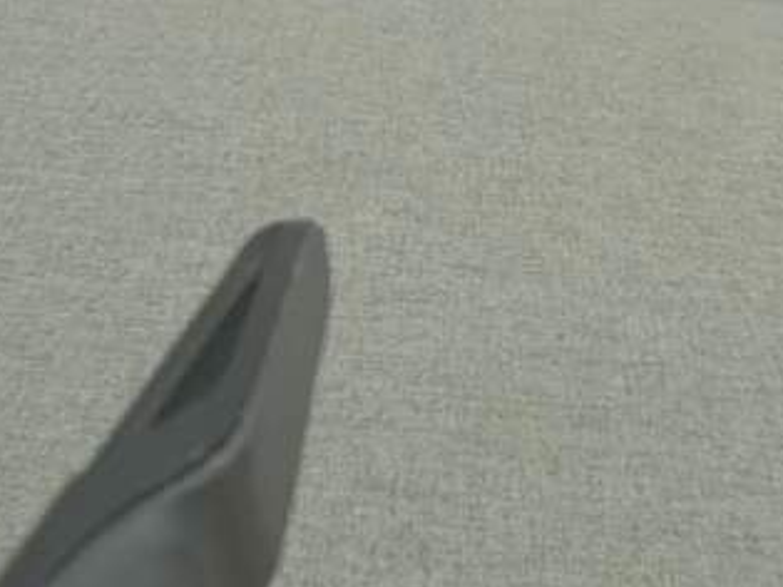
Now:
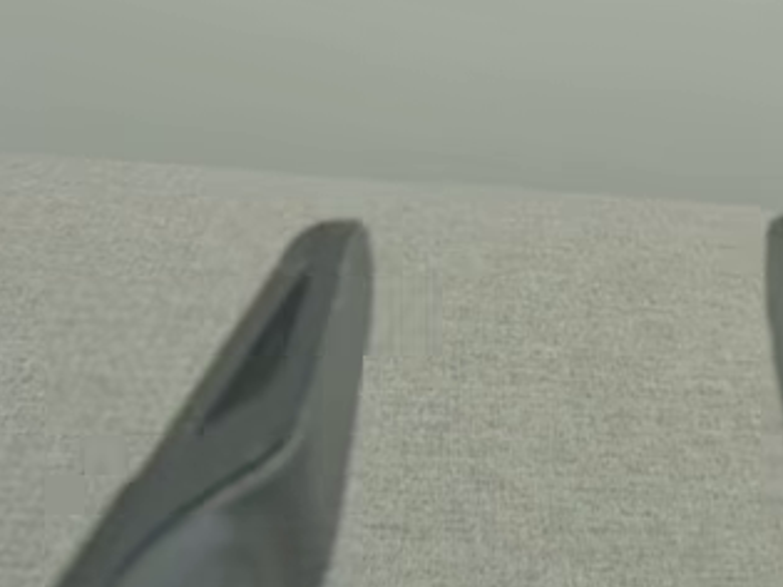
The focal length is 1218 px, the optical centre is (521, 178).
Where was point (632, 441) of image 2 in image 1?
[703, 205]
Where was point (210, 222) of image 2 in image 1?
out of view
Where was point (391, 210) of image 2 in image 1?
out of view
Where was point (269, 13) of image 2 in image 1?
out of view
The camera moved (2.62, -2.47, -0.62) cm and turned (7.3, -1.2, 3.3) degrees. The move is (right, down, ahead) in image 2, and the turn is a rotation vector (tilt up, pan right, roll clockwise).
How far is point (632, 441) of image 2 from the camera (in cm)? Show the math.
Same point in image 1: (703, 205)
Lens distortion: small
With the camera's turn undone = (703, 205) rotated by (-7.3, 1.2, -3.3) degrees = (737, 350)
Disparity in x = 737 - 632 = 105 px
Pixels from centre = 737 - 521 = 216 px
Depth = (focal length · move right - pixels from centre · move ahead) / disparity = (1218 · 2.62 - 216 · (-0.62)) / 105 = (3191.16 - (-133.92)) / 105 = 3325.08 / 105 = 31.7 cm
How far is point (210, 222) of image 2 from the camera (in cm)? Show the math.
Same point in image 1: out of view, so can't triangulate
Estimated depth ≈ 40.3 cm
